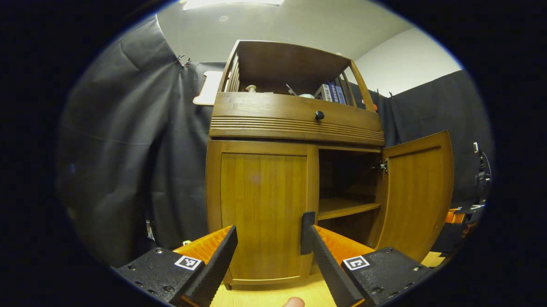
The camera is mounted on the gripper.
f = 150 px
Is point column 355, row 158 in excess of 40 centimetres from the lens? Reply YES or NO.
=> YES
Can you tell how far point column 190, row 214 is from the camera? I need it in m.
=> 0.612 metres
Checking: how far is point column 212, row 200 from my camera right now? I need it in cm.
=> 28.6 centimetres
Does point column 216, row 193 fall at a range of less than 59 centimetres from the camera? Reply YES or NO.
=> YES
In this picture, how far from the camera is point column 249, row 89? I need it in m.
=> 0.612 metres
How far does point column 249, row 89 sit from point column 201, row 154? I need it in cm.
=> 43.5 centimetres
